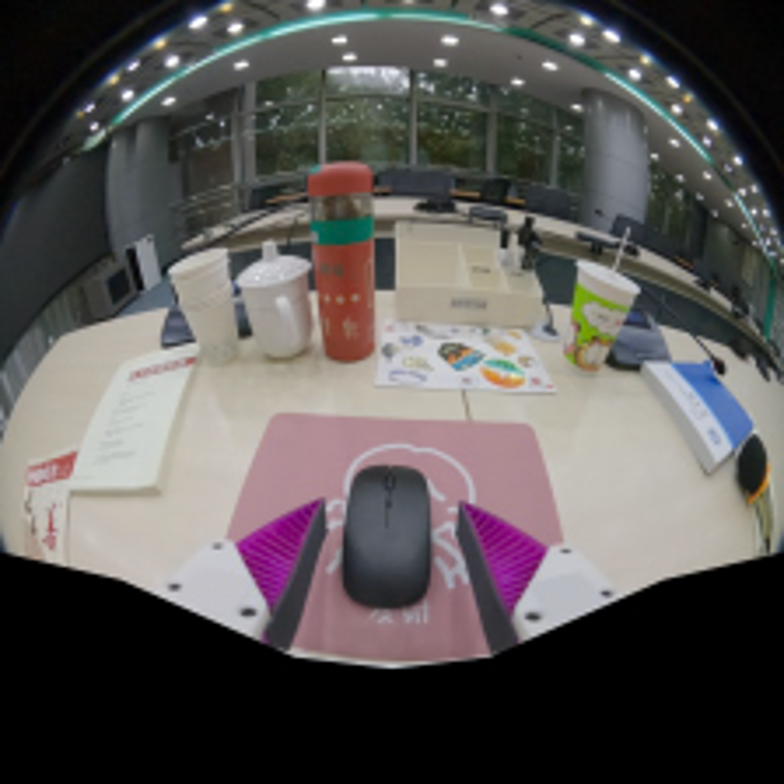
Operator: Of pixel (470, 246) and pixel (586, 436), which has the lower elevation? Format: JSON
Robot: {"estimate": "pixel (586, 436)"}
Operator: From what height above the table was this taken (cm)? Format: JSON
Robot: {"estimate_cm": 21.6}
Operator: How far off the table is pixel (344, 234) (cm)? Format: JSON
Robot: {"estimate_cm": 15.2}
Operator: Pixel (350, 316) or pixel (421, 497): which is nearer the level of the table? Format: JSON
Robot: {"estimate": "pixel (421, 497)"}
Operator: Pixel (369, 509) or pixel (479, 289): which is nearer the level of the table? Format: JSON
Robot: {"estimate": "pixel (369, 509)"}
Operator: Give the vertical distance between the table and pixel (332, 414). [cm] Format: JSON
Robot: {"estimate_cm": 0.0}
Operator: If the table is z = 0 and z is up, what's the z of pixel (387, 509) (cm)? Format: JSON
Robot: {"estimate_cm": 2.8}
